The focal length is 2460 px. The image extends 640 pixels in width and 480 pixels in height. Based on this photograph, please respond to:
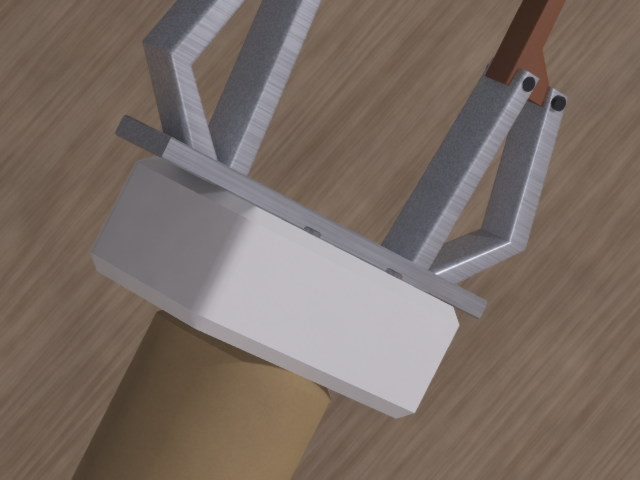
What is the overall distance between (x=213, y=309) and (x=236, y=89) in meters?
0.061

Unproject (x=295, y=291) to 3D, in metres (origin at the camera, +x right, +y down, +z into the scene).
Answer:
(-0.006, 0.013, 0.640)

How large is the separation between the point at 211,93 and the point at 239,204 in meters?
0.983

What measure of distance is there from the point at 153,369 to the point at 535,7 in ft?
0.499

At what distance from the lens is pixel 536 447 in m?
1.588

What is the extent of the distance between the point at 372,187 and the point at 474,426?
16.9 cm

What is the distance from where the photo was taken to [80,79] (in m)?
1.609

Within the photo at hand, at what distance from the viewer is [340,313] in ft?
2.140

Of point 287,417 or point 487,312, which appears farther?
point 487,312

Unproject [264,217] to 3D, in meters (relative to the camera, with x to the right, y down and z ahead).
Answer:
(-0.014, -0.006, 0.628)

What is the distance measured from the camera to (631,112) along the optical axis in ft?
5.273

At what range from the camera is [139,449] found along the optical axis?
65.0cm

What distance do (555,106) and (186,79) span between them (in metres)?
0.131

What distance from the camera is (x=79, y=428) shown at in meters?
1.589

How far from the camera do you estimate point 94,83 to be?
1608 millimetres

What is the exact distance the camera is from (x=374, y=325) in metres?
0.661

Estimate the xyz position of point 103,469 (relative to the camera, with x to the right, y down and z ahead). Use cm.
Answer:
(-5.8, 6.1, 65.5)

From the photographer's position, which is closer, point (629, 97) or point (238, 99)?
point (238, 99)

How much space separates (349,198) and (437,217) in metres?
0.910

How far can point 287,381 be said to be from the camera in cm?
65.0

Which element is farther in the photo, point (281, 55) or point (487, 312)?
point (487, 312)
